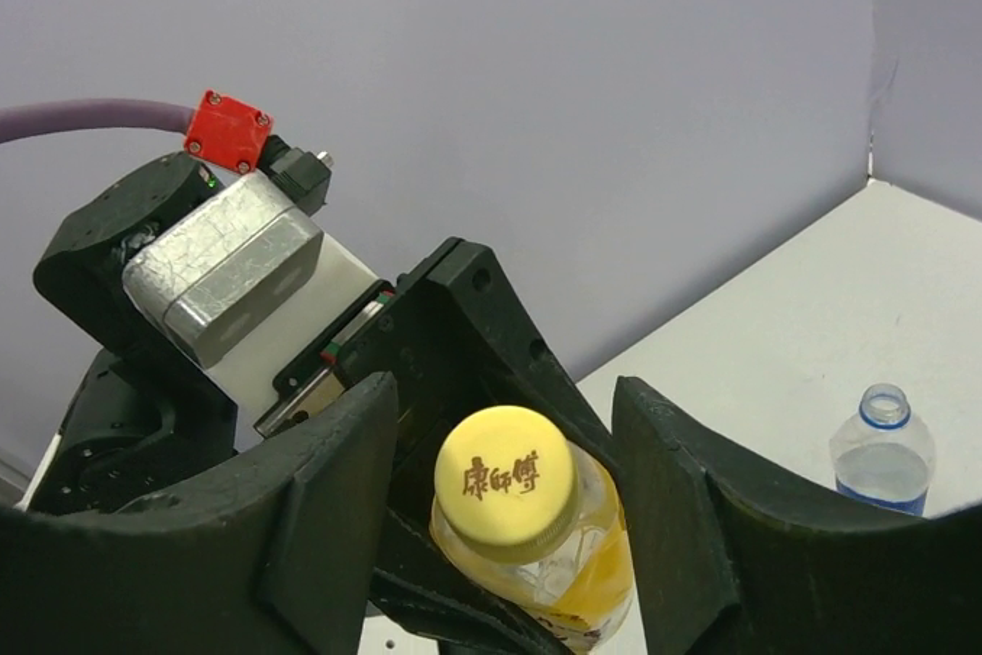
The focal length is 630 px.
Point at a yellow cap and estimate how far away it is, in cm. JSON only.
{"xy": [522, 523], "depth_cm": 13.3}
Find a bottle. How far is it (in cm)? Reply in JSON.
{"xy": [879, 441], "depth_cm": 42.7}
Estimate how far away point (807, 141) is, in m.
0.81
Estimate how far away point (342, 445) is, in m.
0.10
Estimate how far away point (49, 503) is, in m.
0.25
